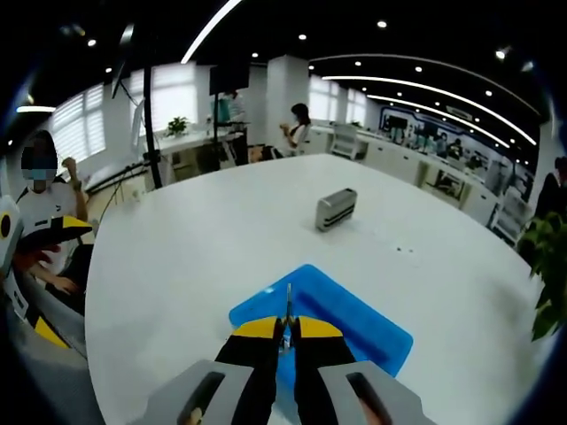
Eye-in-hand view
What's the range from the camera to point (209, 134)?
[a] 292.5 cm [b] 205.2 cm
[b] 205.2 cm

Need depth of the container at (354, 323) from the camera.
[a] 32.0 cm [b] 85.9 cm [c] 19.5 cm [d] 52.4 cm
[c] 19.5 cm

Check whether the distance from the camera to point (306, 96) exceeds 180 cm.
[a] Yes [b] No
[a] Yes

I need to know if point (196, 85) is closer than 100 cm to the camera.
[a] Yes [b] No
[b] No

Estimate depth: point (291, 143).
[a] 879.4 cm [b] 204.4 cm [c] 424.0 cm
[b] 204.4 cm

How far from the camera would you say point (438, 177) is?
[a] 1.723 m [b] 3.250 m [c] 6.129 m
[b] 3.250 m

